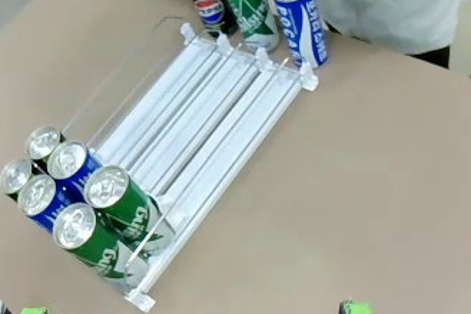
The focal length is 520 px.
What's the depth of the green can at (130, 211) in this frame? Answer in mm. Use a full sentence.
In this image, the depth of the green can at (130, 211) is roughly 547 mm.
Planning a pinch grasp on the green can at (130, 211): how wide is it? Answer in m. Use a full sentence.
The real-world width of the green can at (130, 211) is close to 0.051 m.
